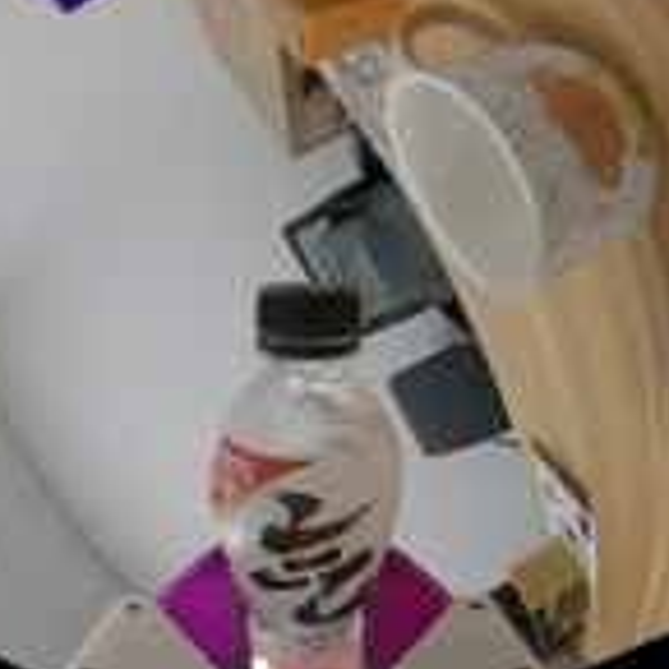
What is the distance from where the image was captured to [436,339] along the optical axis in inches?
62.57

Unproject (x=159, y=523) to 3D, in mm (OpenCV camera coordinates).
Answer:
(-835, 887, 1643)

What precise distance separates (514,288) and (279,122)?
3.084 feet

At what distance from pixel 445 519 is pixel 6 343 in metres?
2.304

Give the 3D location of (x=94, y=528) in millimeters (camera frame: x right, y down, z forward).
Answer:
(-1235, 969, 1632)

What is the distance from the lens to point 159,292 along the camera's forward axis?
1509 mm

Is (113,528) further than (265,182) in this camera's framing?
Yes

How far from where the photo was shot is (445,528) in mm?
1715

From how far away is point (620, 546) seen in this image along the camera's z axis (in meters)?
0.271

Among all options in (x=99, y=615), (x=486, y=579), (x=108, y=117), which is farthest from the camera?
(x=486, y=579)

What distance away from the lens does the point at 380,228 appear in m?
0.991

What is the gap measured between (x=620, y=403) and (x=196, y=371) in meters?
1.539

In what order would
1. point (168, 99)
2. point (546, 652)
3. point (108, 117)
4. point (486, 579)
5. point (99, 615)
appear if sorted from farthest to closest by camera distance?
point (486, 579)
point (99, 615)
point (168, 99)
point (108, 117)
point (546, 652)

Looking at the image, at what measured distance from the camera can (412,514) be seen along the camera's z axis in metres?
1.695

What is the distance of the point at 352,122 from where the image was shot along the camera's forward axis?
3.532ft

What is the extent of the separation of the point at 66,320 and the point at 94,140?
0.833 meters

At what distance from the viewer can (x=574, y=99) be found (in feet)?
0.288

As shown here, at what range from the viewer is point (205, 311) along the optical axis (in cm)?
153.0

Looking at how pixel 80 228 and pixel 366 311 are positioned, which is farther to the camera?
pixel 80 228

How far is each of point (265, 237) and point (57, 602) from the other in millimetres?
1898

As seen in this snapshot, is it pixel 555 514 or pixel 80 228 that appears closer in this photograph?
pixel 555 514

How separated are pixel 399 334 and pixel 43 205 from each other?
1480 mm

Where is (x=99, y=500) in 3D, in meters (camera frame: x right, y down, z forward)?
(-1.154, 0.788, 1.612)
